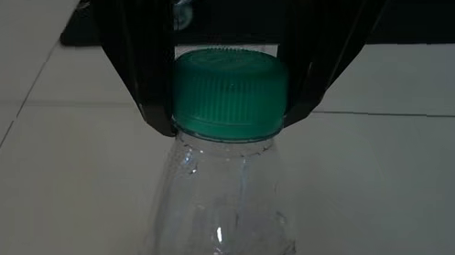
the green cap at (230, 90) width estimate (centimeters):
3
